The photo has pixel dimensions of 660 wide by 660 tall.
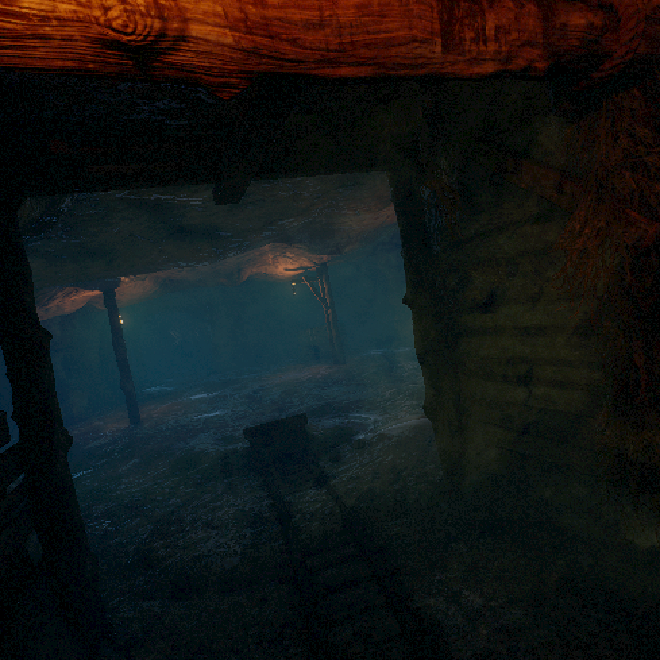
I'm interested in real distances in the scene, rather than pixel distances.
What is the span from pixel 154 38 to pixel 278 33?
46 centimetres

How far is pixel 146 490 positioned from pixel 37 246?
5.06m

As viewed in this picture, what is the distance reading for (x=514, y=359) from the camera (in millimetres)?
4707

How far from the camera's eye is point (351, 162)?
4.60 m

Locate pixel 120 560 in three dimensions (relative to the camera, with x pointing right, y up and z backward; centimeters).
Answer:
(-263, -290, -548)

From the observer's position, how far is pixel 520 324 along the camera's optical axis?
13.8ft

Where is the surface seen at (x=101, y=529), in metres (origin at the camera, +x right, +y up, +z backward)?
(-3.43, -3.00, -6.54)

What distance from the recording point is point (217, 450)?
9.27 meters

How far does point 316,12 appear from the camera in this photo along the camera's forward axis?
162 centimetres

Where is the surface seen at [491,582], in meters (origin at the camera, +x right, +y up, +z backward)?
(1.45, -2.25, -3.93)

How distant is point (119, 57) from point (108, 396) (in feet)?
76.3

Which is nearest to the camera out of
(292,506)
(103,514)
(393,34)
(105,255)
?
(393,34)

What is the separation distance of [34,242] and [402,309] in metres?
16.5

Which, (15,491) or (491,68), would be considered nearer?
(491,68)

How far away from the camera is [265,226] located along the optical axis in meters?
10.1

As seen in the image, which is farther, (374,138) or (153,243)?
(153,243)

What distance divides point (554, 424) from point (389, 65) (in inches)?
156

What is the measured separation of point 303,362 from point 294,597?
771 inches

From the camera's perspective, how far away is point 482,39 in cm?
194

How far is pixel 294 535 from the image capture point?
506cm

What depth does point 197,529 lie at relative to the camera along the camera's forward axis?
5680 millimetres

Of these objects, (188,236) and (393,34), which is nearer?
(393,34)

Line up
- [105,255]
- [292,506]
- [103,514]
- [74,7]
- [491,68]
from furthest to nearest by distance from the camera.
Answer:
[105,255]
[103,514]
[292,506]
[491,68]
[74,7]
